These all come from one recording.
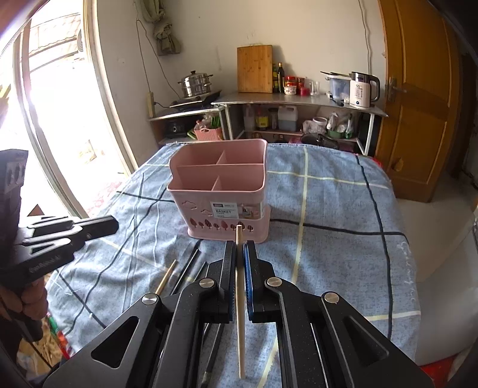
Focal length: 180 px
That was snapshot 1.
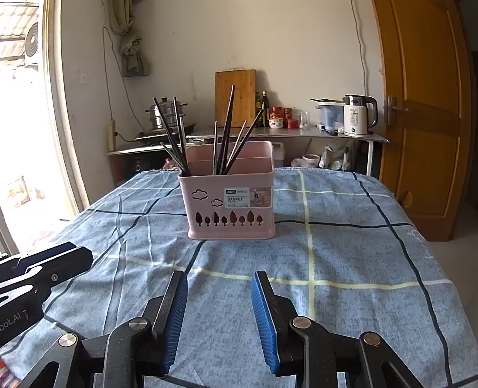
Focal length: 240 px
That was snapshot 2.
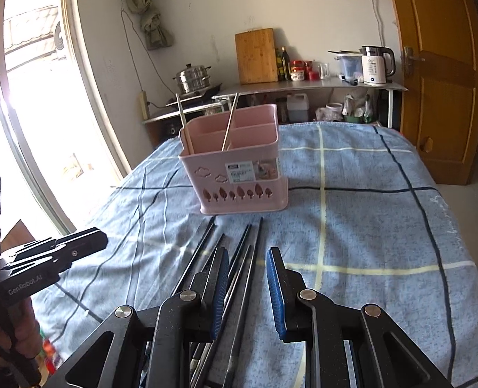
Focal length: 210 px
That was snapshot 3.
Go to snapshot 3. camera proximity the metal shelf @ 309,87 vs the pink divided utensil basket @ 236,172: pink divided utensil basket
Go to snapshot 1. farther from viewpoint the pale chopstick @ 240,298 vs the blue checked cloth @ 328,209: blue checked cloth
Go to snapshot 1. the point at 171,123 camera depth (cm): 149.7
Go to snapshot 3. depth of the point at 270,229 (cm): 29.3
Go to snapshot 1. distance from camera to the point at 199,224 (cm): 30.7
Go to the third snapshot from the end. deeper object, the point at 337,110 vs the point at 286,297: point at 337,110
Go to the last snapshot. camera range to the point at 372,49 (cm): 79.3
